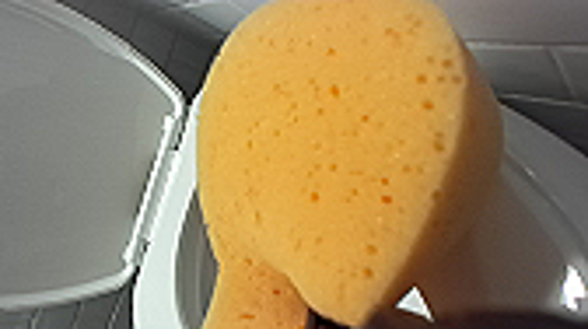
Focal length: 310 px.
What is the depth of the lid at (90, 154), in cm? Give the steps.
Real span ≈ 33.7 cm
Opposite edges: (90, 292), (91, 26)
Apparent span = √((91 − 90)² + (292 − 26)²) = 266 px
Distance from the camera = focal length × real span / apparent span = 310 × 33.7 / 266 = 39.3 cm
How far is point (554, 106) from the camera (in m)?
0.211
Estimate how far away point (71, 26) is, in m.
0.352
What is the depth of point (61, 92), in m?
0.374
